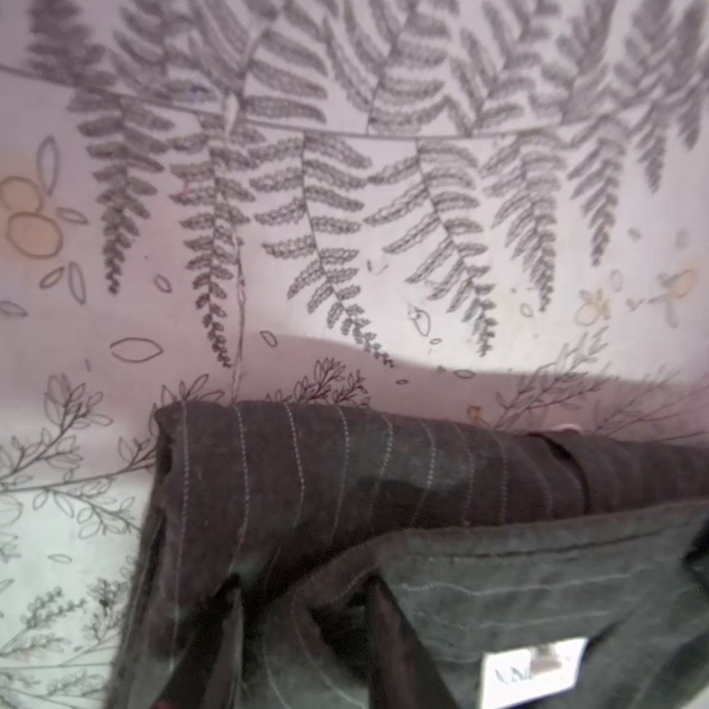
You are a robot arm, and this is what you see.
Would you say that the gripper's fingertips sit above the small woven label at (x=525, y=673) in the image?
Yes.
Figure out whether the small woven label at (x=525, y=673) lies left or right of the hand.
Right.
